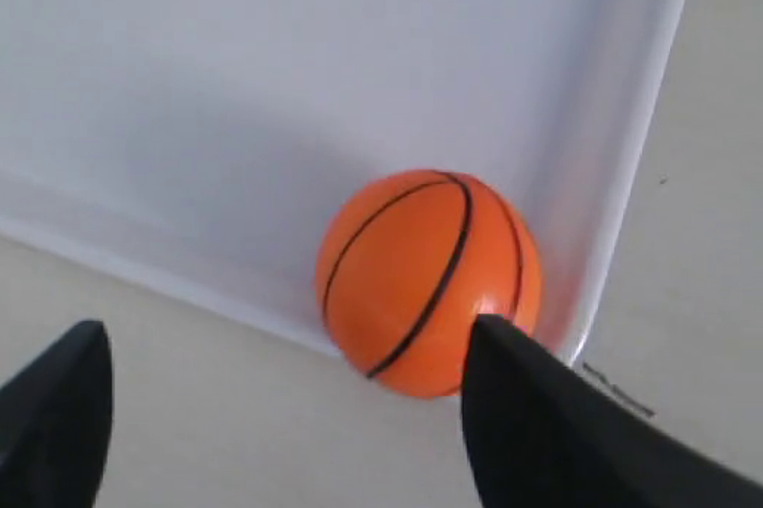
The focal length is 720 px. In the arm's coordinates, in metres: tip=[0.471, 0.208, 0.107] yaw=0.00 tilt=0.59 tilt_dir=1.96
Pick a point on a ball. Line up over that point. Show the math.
Ball: pixel (427, 283)
Going straight down, the gripper lands at: (340, 354)
Gap right in the picture ≈ 0.021 m
Gap up in the picture ≈ 0.017 m
Picture right, in the arm's axes = (cos(yaw), sin(yaw)) = (cos(0.00), sin(0.00)) = (1.000, 0.000)
Picture up, in the arm's axes = (-sin(yaw), cos(yaw)) = (0.000, 1.000)
Move = gap right * picture right + gap up * picture up = 0.021 * (1.000, 0.000) + 0.017 * (0.000, 1.000) = (0.021, 0.017) m
Goal = tip + move = (0.471, 0.208) + (0.021, 0.017) = (0.492, 0.225) m
Distance to move = sqrt(0.021^2 + 0.017^2) = 0.027 m
Lined up to begin with (within 0.02 m)? 0.027 >= 0.02, so no
